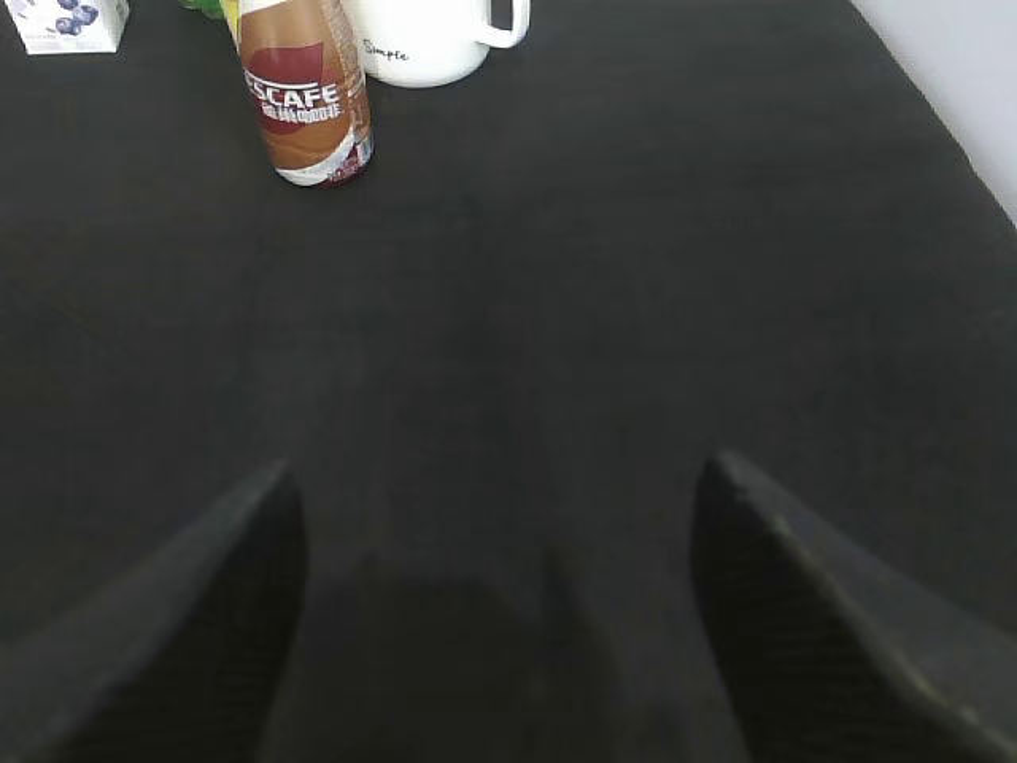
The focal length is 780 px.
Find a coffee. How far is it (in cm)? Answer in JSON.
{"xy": [307, 99], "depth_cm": 34.7}
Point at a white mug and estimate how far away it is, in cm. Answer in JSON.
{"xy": [425, 38], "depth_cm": 42.8}
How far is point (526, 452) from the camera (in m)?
0.306
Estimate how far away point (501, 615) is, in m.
0.270
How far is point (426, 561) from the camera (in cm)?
28.1
